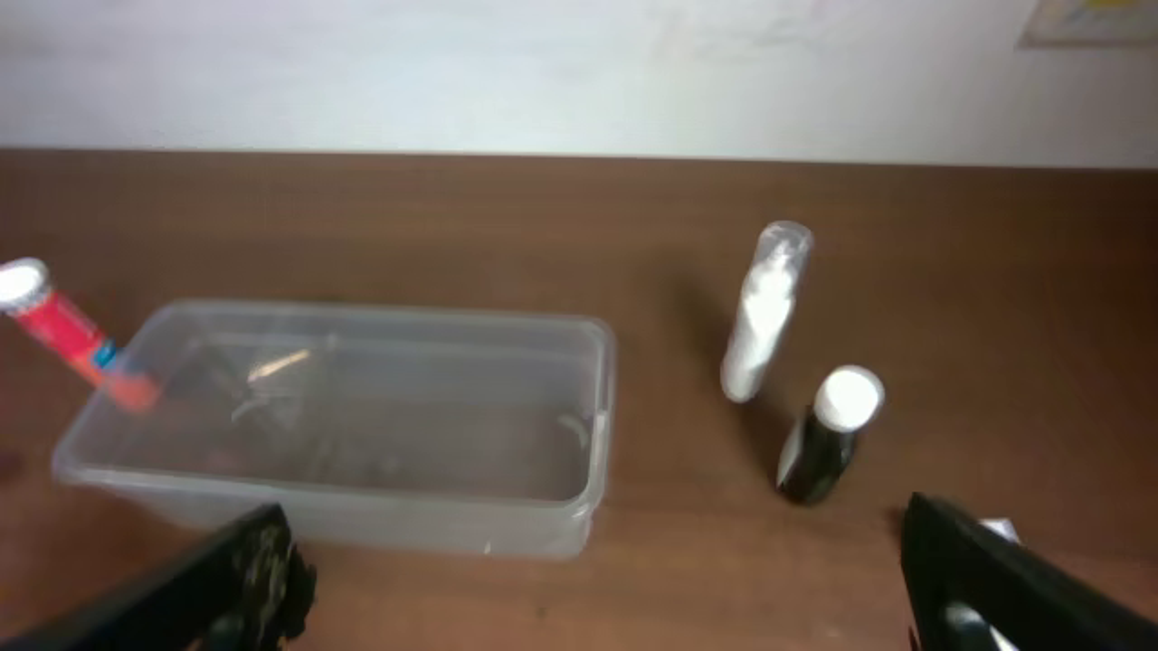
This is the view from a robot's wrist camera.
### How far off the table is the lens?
394 mm

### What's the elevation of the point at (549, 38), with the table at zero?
132 mm

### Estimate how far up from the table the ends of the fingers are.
299 mm

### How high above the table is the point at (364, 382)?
20 mm

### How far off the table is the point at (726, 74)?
95 mm

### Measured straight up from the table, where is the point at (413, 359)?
54 mm

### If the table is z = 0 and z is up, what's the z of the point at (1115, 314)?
0 mm

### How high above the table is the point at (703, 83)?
86 mm

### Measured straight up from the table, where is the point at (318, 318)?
96 mm

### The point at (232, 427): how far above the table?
0 mm

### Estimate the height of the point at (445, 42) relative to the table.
128 mm

